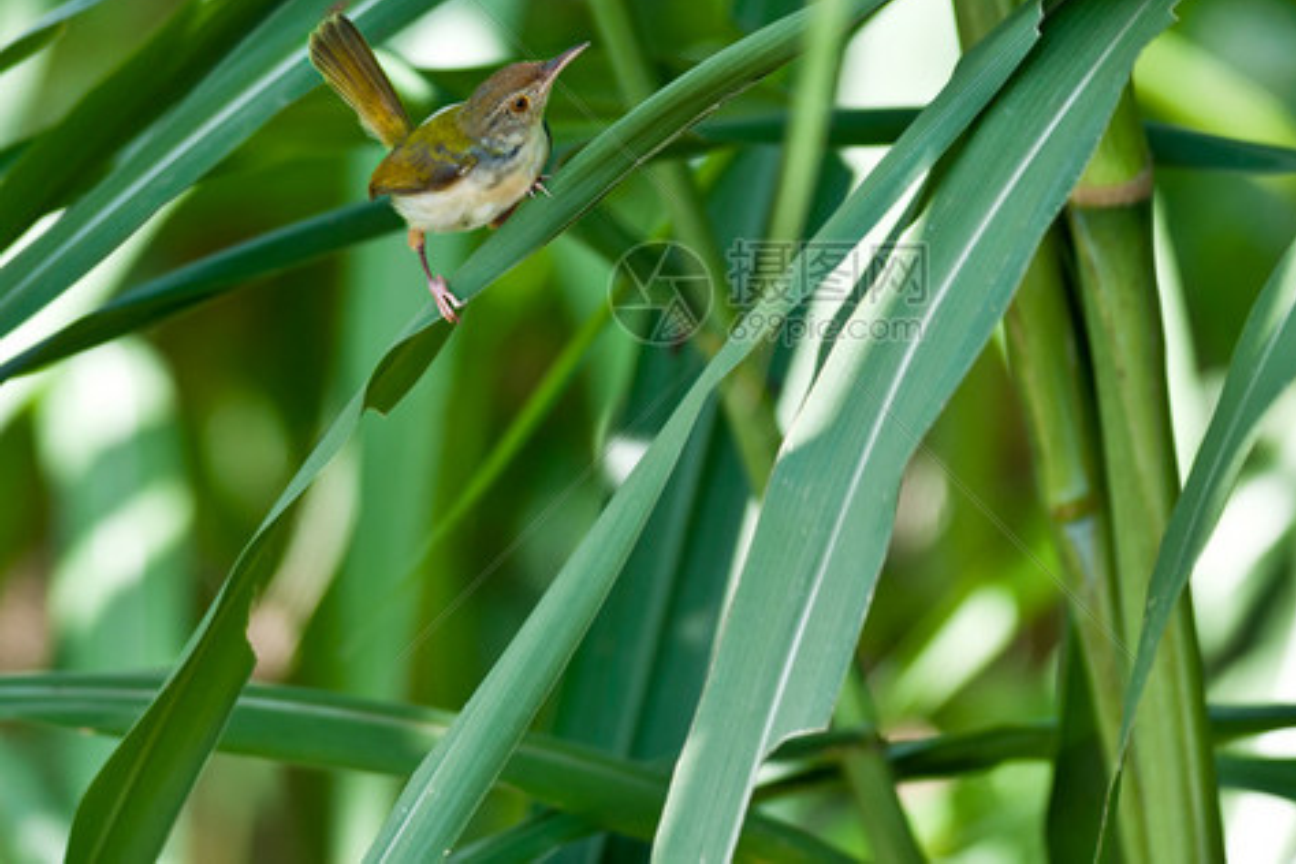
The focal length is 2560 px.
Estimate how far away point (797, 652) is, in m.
0.648
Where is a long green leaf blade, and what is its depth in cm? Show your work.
Location: (635, 501)
Opposite edges: (389, 854), (1029, 9)
Size in pixels = sqrt((1029 - 389)**2 + (854 - 9)**2) = 1060 px
Real size ~ 28.0 cm
Depth = focal length * real size / size in pixels = 2560 * 28.0 / 1060 = 67.6 cm
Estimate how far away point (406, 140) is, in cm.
90.8
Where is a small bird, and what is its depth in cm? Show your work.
Location: (447, 143)
Opposite edges: (310, 36), (520, 200)
Size in pixels = sqrt((520 - 310)**2 + (200 - 36)**2) = 266 px
Real size ~ 9.2 cm
Depth = focal length * real size / size in pixels = 2560 * 9.2 / 266 = 88.5 cm
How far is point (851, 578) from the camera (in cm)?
65.5
